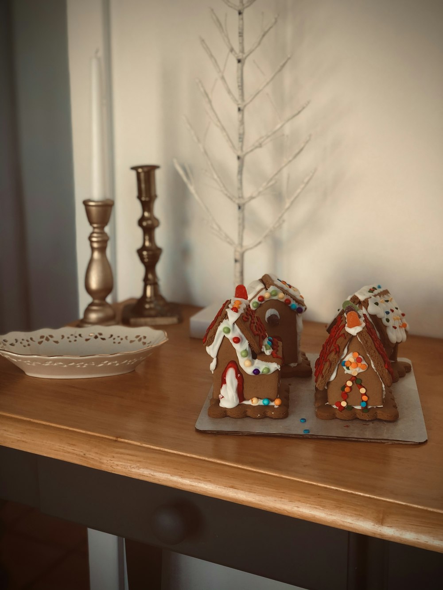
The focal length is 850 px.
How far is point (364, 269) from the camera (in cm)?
108.7
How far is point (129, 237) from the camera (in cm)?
123.0
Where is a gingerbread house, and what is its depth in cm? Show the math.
Position in the image: (244, 364)
Edge pixels: (237, 287), (255, 417)
Apparent size = √((255 - 237)² + (417 - 287)²) = 131 px
Physical size ≈ 12.7 cm
Distance = focal length × physical size / apparent size = 850 × 12.7 / 131 = 82.4 cm
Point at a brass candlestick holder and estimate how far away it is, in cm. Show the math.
Position in the image: (149, 258)
Edge pixels: (145, 165), (151, 324)
Apparent size = √((151 - 145)² + (324 - 165)²) = 159 px
Physical size ≈ 20.9 cm
Distance = focal length × physical size / apparent size = 850 × 20.9 / 159 = 111.7 cm
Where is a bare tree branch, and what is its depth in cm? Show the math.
Position in the image: (210, 163)
Edge pixels: (184, 117), (235, 204)
Apparent size = √((235 - 184)² + (204 - 117)²) = 101 px
Physical size ≈ 12.7 cm
Distance = focal length × physical size / apparent size = 850 × 12.7 / 101 = 106.9 cm
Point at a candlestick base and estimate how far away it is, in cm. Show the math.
Position in the image: (98, 266)
Edge pixels: (98, 201), (98, 324)
Apparent size = 324 - 201 = 123 px
Physical size ≈ 15.3 cm
Distance = focal length × physical size / apparent size = 850 × 15.3 / 123 = 105.7 cm
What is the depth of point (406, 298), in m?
1.073
